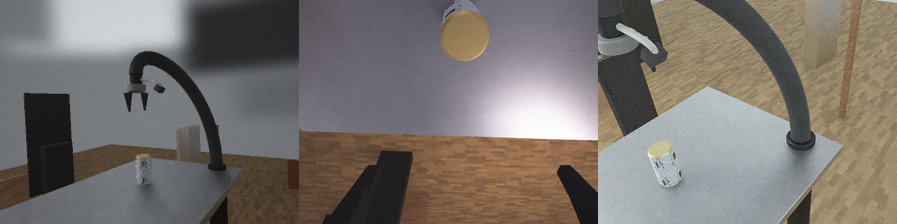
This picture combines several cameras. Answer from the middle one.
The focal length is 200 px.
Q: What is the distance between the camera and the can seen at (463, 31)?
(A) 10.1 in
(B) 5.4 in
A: A
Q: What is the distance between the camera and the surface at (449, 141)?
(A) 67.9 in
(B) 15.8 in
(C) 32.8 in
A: A
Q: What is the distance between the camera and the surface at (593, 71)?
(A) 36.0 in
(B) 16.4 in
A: B
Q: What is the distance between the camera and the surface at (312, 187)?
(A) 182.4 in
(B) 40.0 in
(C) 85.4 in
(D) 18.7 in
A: C
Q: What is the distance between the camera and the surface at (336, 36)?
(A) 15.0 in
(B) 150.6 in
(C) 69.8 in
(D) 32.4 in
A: A
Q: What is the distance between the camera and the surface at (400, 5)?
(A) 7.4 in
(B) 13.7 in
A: B
